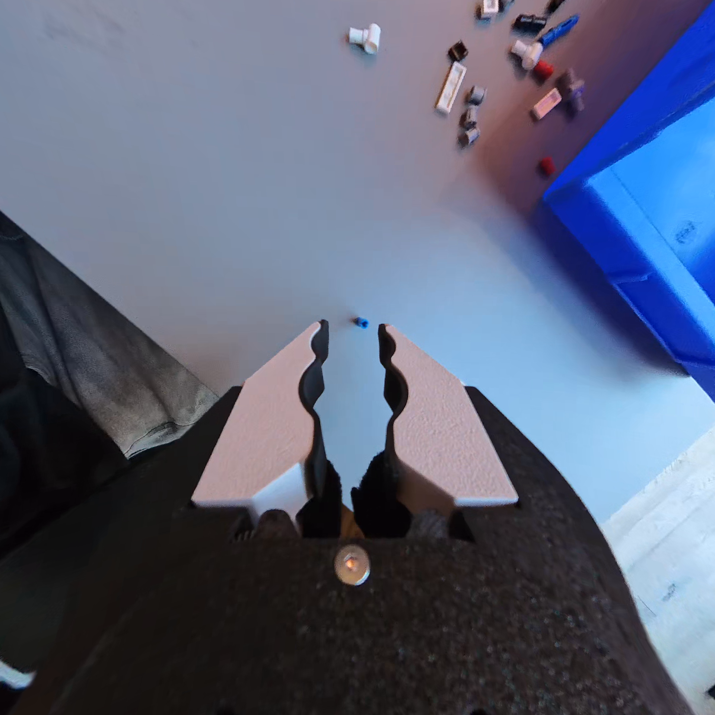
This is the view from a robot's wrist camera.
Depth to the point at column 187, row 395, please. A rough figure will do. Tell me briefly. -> Somewhere near 14 inches.
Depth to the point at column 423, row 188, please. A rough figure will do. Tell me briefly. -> Somewhere near 7 inches.
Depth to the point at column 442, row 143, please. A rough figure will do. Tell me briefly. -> Somewhere near 7 inches.
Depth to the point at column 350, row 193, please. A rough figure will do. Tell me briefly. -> Somewhere near 7 inches.
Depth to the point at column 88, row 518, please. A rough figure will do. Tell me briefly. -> Somewhere near 9 inches.
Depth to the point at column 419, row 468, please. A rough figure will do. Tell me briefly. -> Somewhere near 3 inches.
